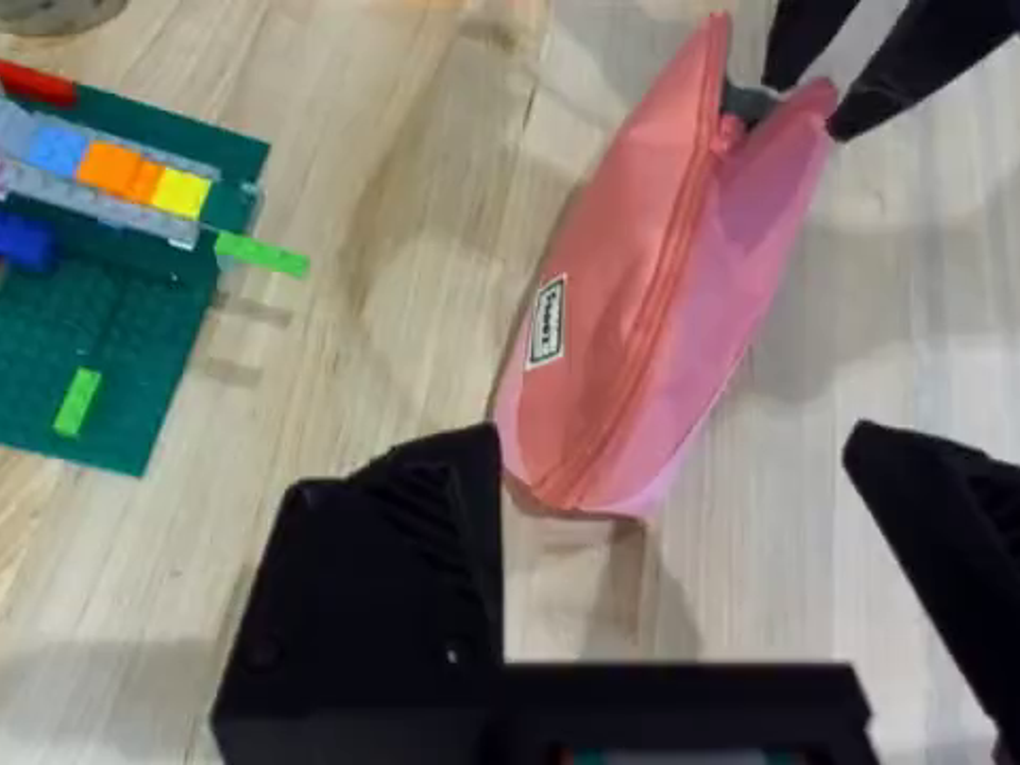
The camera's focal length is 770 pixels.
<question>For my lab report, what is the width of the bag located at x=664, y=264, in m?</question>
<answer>roughly 0.094m</answer>
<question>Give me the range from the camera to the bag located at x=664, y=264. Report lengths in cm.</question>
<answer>roughly 27.0cm</answer>
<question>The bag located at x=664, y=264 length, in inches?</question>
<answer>roughly 6.5in</answer>
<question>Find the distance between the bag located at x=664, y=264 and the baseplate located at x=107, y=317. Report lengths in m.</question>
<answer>roughly 0.212m</answer>
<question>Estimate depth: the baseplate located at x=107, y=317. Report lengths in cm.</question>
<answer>roughly 30.0cm</answer>
